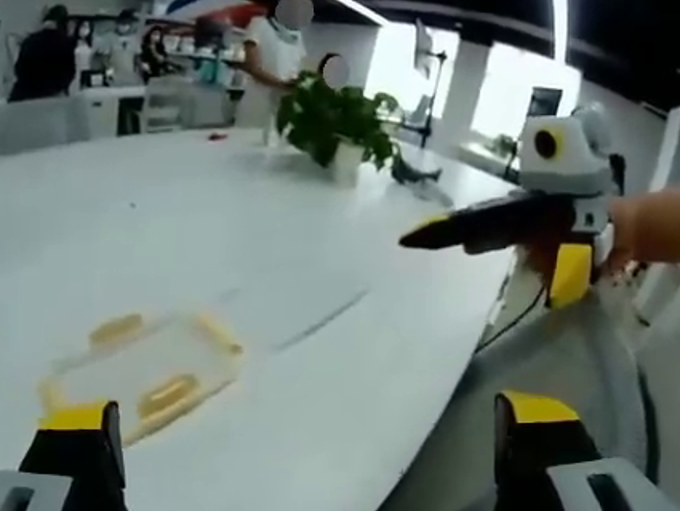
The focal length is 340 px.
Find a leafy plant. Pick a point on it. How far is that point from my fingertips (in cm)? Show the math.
Where the fingertips would meet: at (302, 376), depth ~ 12.4 cm
Leafy plant: at (320, 116), depth ~ 85.1 cm
Forward = object depth - fingertip depth = 85.1 - 12.4 = 72.7 cm
Right of the fingertips ~ 3.2 cm
Down from the fingertips ~ -39.1 cm
Straight-line distance = sqrt(forward**2 + right**2 + down**2) = sqrt(72.7**2 + 3.2**2 + (-39.1)**2) = 82.6 cm
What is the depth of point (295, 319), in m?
0.399
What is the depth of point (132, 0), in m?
3.567
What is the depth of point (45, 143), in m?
0.840
